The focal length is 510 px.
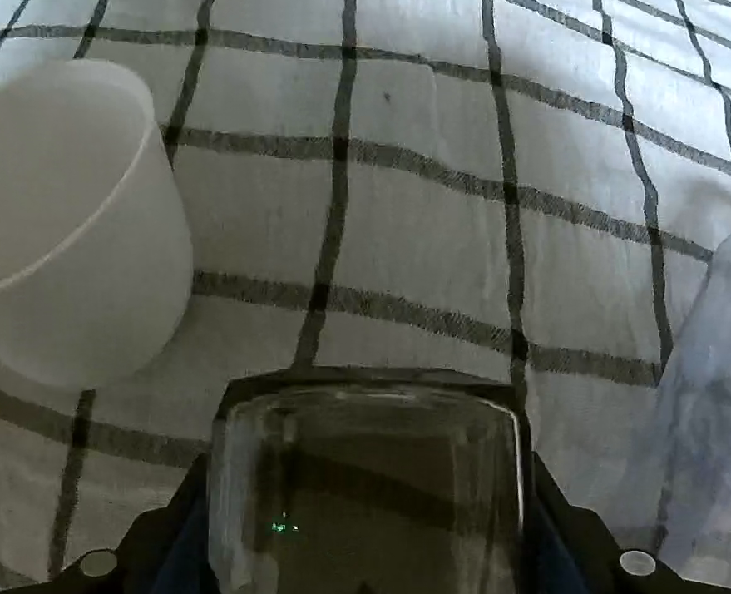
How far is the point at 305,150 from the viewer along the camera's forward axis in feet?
0.532

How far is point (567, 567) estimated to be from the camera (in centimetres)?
7.1

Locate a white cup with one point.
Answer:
(43, 232)

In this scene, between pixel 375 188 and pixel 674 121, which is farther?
pixel 674 121

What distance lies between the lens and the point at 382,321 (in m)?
0.143

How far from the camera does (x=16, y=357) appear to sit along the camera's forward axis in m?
0.097

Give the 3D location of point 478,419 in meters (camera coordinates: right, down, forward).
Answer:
(0.022, 0.023, 0.095)

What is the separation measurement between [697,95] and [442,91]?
13.1cm

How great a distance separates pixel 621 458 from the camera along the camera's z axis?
0.433ft

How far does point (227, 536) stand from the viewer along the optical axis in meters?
0.086

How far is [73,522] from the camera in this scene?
0.117 metres

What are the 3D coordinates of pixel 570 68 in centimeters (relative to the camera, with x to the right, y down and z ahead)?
(8.4, -9.6, 18.6)

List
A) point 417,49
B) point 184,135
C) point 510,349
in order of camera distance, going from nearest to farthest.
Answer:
point 510,349 < point 184,135 < point 417,49

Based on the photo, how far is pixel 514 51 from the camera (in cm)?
18.6

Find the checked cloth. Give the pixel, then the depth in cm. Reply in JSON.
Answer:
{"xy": [401, 132], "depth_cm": 16.7}

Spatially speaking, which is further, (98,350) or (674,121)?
(674,121)

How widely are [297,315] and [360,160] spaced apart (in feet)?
0.183

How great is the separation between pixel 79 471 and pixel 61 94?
0.327ft

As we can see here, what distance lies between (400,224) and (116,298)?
8.7 centimetres
